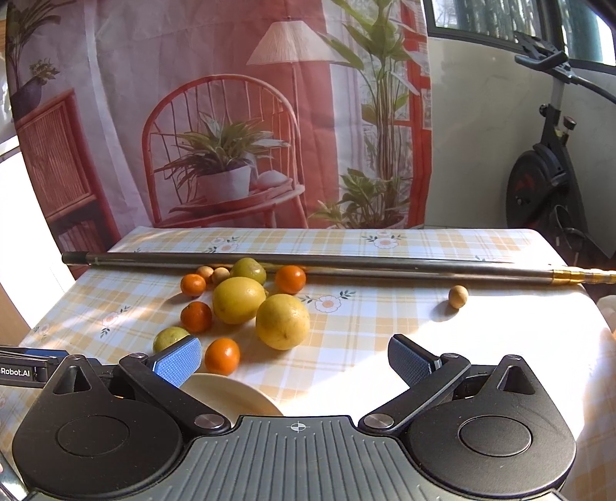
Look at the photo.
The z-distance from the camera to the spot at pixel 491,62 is 825 millimetres.
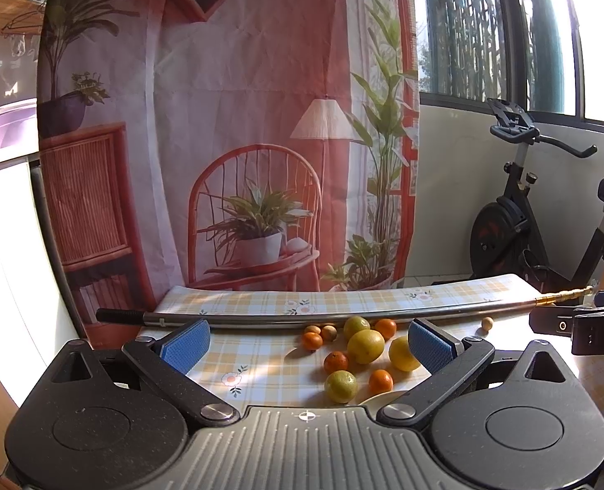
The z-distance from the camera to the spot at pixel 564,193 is 1044 millimetres.
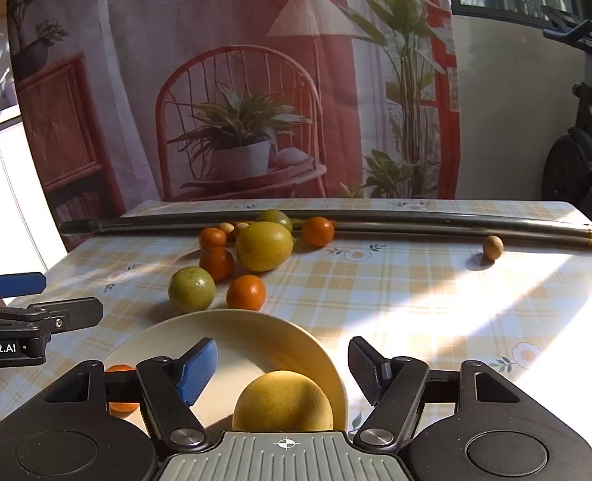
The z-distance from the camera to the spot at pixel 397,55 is 769 millimetres.
